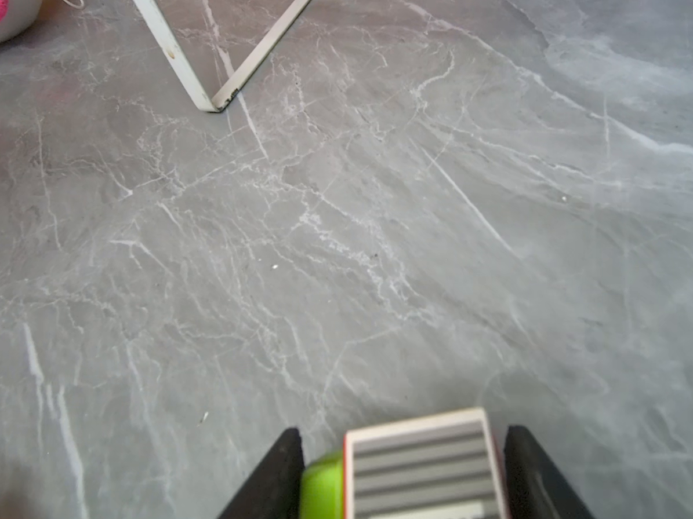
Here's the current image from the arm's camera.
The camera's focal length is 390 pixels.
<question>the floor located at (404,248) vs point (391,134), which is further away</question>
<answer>Point (391,134).</answer>
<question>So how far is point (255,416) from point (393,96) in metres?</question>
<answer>0.154 meters.</answer>
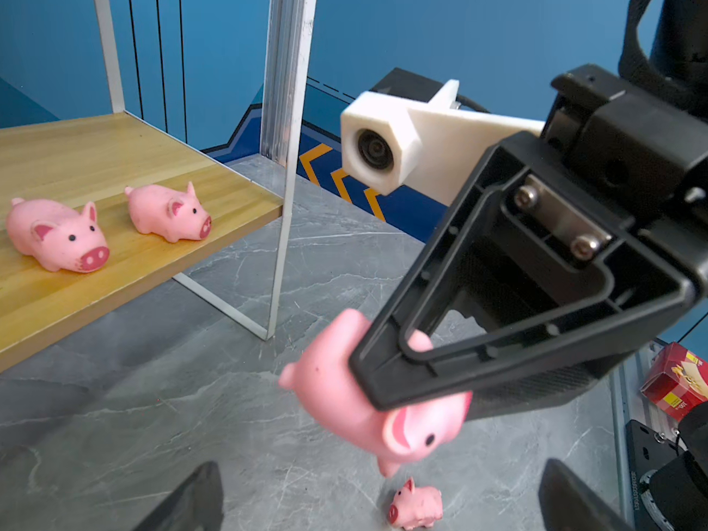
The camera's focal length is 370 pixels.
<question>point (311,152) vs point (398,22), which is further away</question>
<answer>Point (311,152).</answer>
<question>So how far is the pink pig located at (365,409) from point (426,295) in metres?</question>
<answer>0.032 meters.</answer>
